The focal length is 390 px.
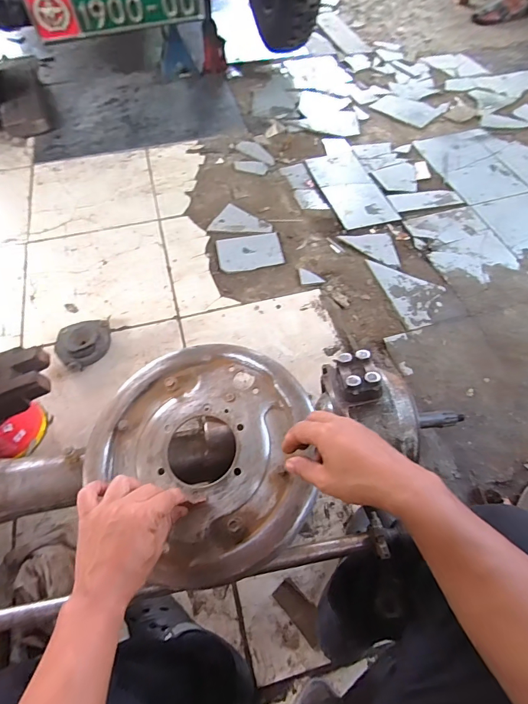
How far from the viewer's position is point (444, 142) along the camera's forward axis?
1.456 metres

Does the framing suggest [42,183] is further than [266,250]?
Yes

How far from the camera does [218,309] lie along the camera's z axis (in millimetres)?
1069

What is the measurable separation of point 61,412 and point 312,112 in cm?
143.2

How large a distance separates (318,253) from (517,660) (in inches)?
40.75

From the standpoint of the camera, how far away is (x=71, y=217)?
1.223m

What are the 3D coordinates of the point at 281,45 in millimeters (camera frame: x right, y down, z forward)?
(70, -1229, 1568)

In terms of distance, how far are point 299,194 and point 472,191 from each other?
607mm

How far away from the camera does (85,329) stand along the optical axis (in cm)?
96.8

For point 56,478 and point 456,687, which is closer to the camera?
point 456,687

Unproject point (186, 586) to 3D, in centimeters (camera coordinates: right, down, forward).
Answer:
(-8.3, 25.3, 42.4)

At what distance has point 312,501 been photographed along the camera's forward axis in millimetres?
450

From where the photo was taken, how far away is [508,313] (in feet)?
3.325

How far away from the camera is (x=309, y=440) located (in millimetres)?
396

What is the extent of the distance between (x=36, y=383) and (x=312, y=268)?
0.773 m

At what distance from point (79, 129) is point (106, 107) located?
0.160m

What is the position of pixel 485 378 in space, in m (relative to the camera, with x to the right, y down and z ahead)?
(0.535, 0.065, 0.944)

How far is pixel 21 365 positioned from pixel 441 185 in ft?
4.443

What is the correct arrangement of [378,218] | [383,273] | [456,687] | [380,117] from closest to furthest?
1. [456,687]
2. [383,273]
3. [378,218]
4. [380,117]

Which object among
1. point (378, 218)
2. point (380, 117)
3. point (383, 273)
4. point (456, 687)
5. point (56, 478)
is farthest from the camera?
point (380, 117)

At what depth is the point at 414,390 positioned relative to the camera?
938 millimetres

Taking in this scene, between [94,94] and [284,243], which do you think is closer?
[284,243]

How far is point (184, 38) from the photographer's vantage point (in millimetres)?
1621
